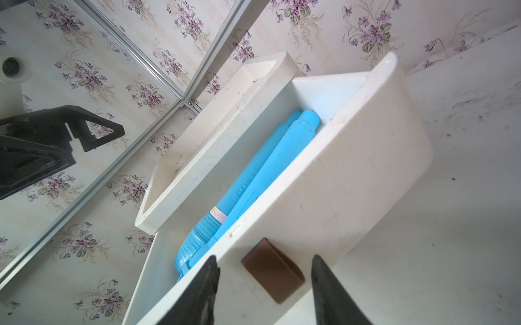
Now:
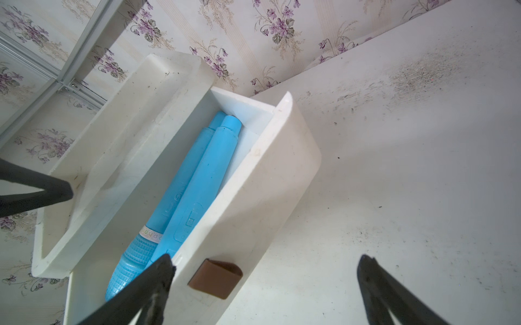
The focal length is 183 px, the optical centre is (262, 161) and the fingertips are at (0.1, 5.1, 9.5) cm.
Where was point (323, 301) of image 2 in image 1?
out of view
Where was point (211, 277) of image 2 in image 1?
[267, 264]
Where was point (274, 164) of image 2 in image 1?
[362, 140]
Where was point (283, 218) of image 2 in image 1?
[365, 225]
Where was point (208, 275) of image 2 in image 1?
[264, 259]
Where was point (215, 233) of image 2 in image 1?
[278, 207]
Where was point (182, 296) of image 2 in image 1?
[234, 275]
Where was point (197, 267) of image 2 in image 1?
[253, 244]
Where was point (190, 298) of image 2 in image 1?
[241, 281]
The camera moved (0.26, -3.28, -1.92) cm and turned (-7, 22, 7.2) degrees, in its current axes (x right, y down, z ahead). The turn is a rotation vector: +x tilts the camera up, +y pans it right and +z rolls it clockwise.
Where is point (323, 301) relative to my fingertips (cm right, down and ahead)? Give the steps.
Same point in image 1: out of view, so can't triangulate
Estimated depth ≈ 25.0 cm
Right of the camera ≈ 8.4 cm
Down from the camera ≈ 17.9 cm
From the fingertips = (right, down, depth) - fingertips = (8.4, 17.9, 25.0) - (0.1, 5.1, 9.5) = (8.3, 12.8, 15.5) cm
Between the fingers? no
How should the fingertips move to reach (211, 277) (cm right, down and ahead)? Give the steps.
Same point in image 1: (267, 264)
Lens distortion: small
With the camera's turn undone = (267, 264) rotated by (7, -22, -7.2) degrees = (208, 244)
Disparity in y = 244 - 277 = -33 px
Pixels from centre = 244 - 161 = 83 px
Depth = (focal length · move down - pixels from centre · move ahead) / disparity = (183 · (-3.28) - 83 · (-1.92)) / (-33) = (-600.24 - (-159.36)) / (-33) = -440.88 / (-33) = 13.4 cm
Right of the camera ≈ -3.7 cm
Down from the camera ≈ 8.0 cm
From the fingertips = (right, down, depth) - fingertips = (-3.7, 8.0, 13.4) - (0.1, 5.1, 9.5) = (-3.8, 2.9, 3.9) cm
Between the fingers? no
